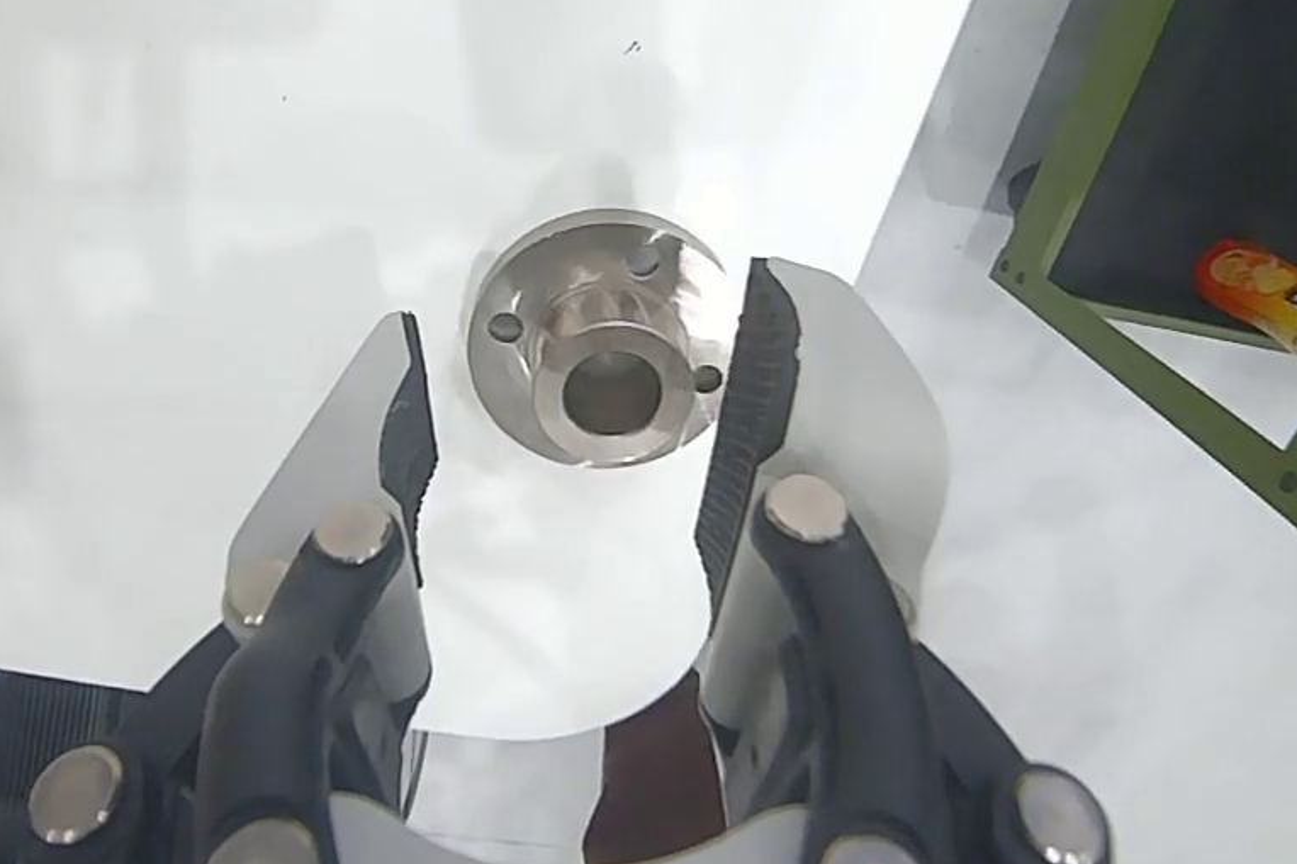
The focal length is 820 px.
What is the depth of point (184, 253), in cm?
15.8
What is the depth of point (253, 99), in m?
0.145
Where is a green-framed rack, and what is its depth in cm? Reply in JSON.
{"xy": [1129, 28], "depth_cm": 60.9}
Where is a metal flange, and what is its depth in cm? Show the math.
Position in the image: (605, 387)
Edges: (600, 211), (600, 465)
Size in the image = 465 - 211 = 254 px
True size ~ 4.7 cm
Distance = focal length * true size / size in the image = 820 * 4.7 / 254 = 15.2 cm
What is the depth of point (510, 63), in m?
0.143
